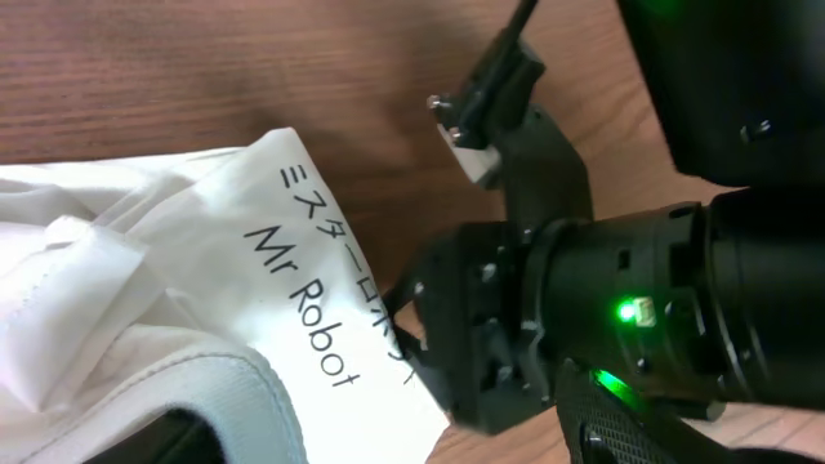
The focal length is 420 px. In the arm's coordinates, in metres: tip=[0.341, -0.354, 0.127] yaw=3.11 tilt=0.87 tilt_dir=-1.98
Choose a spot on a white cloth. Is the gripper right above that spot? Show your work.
White cloth: at (182, 258)
Spot straight below the gripper: (323, 378)
Gap right in the picture: about -0.061 m
Gap up in the picture: about 0.046 m
Picture right, in the arm's axes = (cos(yaw), sin(yaw)) = (cos(3.11), sin(3.11)) = (-1.000, 0.032)
Picture up, in the arm's axes = (-sin(yaw), cos(yaw)) = (-0.032, -1.000)
Move = gap right * picture right + gap up * picture up = -0.061 * (-1.000, 0.032) + 0.046 * (-0.032, -1.000) = (0.060, -0.048) m
New position = tip + move = (0.341, -0.354) + (0.060, -0.048) = (0.401, -0.402) m
Length of the move = sqrt(0.060^2 + (-0.048)^2) = 0.077 m
Lined up (within 0.02 m)? 0.077 >= 0.02, so no
